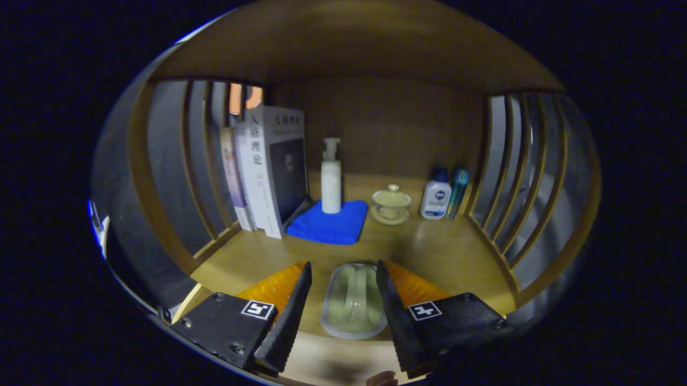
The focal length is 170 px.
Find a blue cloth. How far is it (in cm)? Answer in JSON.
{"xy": [318, 227], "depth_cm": 31.7}
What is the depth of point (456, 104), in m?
0.275
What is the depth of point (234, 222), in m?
0.311
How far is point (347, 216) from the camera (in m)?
0.366
